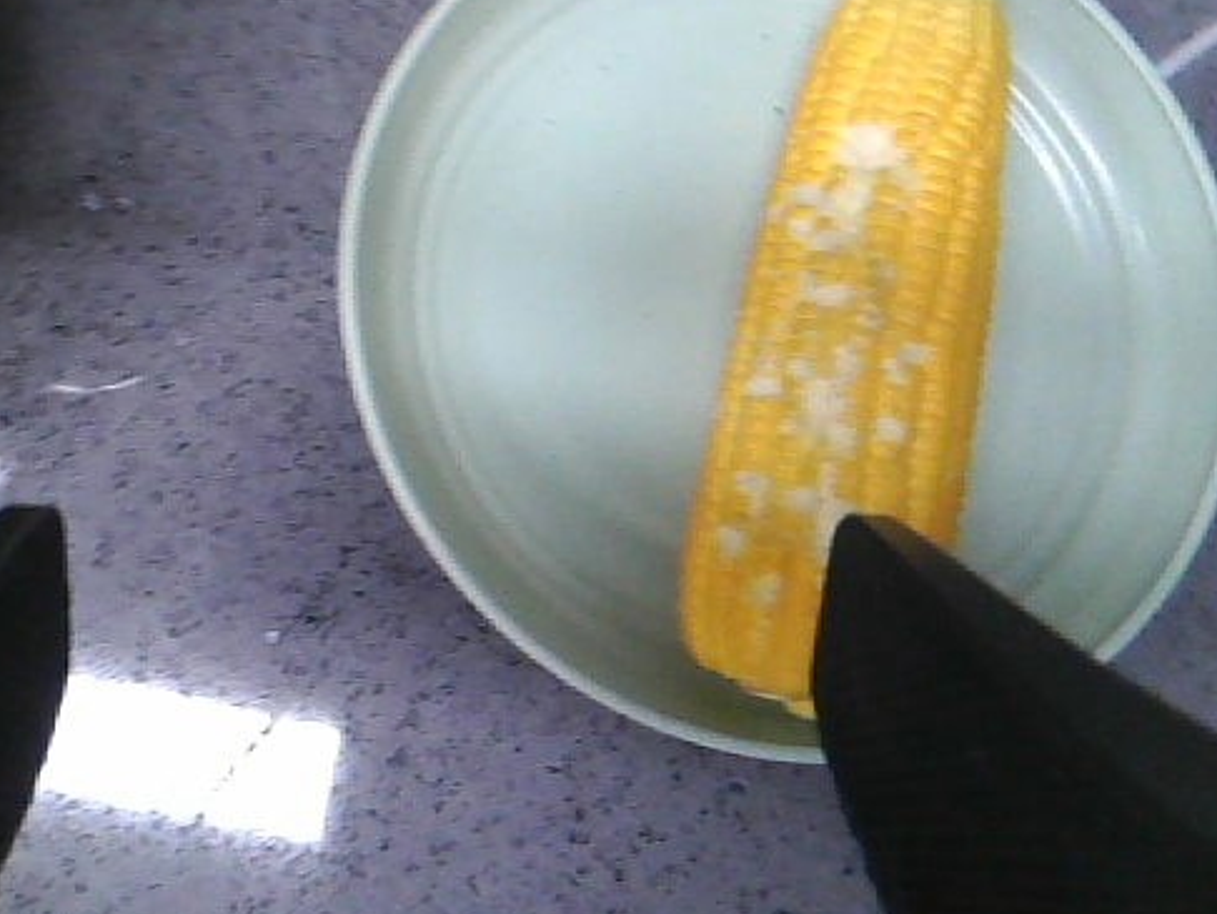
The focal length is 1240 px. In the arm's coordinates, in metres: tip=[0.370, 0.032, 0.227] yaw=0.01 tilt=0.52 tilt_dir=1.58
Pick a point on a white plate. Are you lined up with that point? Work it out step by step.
White plate: at (574, 123)
Where the gripper would land: (441, 540)
Gap right in the picture ~ 0.030 m
Gap up in the picture ~ 0.098 m
Picture right, in the arm's axes = (cos(yaw), sin(yaw)) = (cos(0.01), sin(0.01)) = (1.000, 0.010)
Picture up, in the arm's axes = (-sin(yaw), cos(yaw)) = (-0.010, 1.000)
Move = gap right * picture right + gap up * picture up = 0.030 * (1.000, 0.010) + 0.098 * (-0.010, 1.000) = (0.029, 0.098) m
Goal = tip + move = (0.370, 0.032) + (0.029, 0.098) = (0.399, 0.130) m
Length of the move = sqrt(0.029**2 + 0.098**2) = 0.102 m
Lined up (within 0.02 m)? 0.102 >= 0.02, so no
